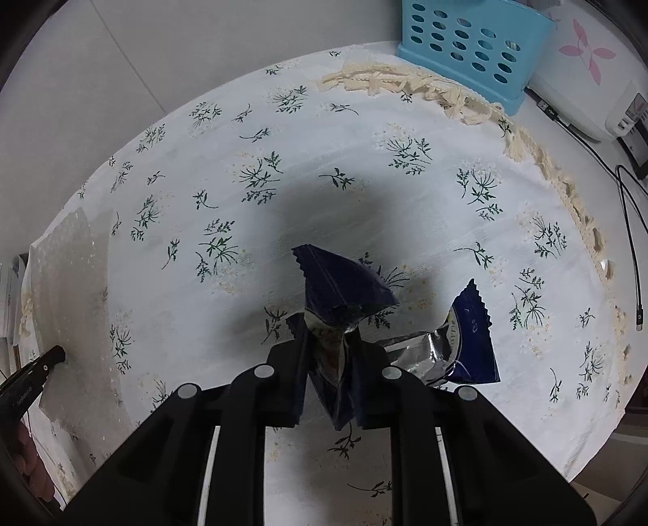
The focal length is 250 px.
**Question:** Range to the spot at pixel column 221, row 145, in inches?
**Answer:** It's roughly 8 in from the lens.

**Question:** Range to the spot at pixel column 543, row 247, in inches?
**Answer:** It's roughly 5 in from the lens.

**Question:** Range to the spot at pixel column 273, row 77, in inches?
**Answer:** It's roughly 9 in from the lens.

